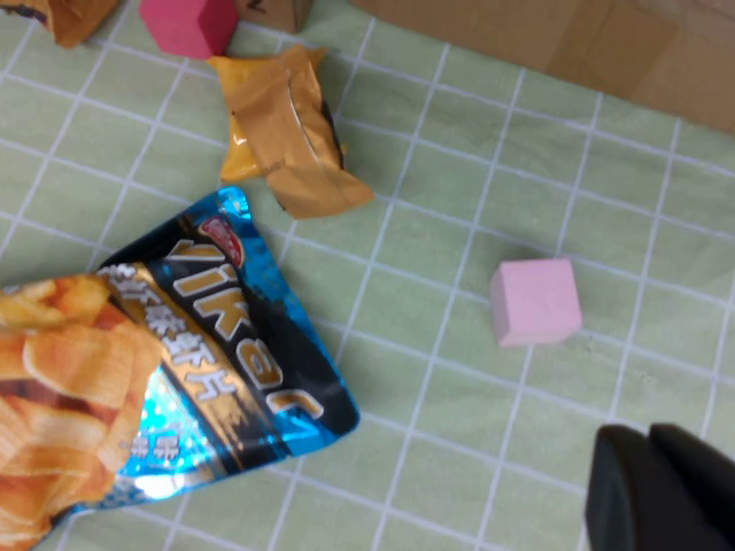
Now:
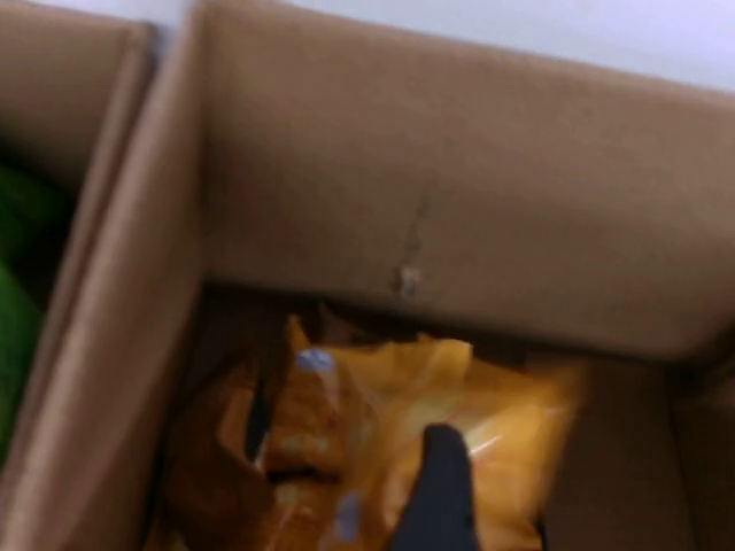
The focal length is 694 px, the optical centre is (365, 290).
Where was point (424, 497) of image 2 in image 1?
on the gripper
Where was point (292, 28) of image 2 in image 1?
out of view
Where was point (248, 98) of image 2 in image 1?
out of view
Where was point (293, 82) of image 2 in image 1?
out of view
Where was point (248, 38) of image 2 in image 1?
out of view
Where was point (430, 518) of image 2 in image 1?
on the gripper
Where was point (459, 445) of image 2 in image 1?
on the gripper
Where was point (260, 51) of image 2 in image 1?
out of view
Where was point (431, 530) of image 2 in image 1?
on the gripper
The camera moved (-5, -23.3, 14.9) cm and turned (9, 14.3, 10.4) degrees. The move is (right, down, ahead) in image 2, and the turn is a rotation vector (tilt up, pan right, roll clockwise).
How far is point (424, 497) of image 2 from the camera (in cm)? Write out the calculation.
Match in image 1: it moves with the camera, so can't triangulate
Estimated depth ≈ 9.0 cm
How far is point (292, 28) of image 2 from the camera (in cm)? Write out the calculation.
Match in image 1: out of view, so can't triangulate
Estimated depth ≈ 20.1 cm
